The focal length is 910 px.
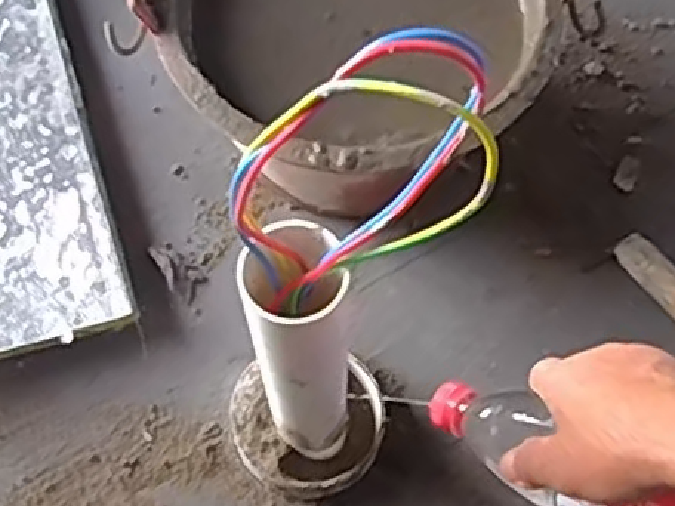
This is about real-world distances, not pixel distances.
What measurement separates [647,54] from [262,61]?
37.0 centimetres

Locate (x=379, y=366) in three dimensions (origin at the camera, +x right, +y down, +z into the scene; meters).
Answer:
(0.033, 0.090, 0.714)

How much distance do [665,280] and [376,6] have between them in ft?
0.978

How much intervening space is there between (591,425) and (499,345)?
0.882ft

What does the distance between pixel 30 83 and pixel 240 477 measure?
15.06 inches

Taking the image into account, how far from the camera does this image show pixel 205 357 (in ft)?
2.321

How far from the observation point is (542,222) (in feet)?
2.489

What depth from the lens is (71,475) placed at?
0.681m

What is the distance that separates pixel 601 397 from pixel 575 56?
17.73 inches

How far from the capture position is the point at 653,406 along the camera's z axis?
17.38 inches

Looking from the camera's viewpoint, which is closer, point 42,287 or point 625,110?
point 42,287

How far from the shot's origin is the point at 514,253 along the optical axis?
0.752m

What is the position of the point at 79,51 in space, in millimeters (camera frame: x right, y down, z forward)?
(-232, -180, 817)

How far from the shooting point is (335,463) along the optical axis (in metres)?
0.672

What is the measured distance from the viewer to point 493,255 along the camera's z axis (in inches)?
29.56

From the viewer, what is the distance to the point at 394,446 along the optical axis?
0.687m

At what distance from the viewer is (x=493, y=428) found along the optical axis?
58.3 centimetres

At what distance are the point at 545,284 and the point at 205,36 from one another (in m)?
0.332

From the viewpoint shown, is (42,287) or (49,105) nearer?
(42,287)

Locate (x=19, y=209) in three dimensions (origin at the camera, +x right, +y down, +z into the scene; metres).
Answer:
(-0.256, -0.035, 0.725)

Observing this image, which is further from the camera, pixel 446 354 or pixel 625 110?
pixel 625 110
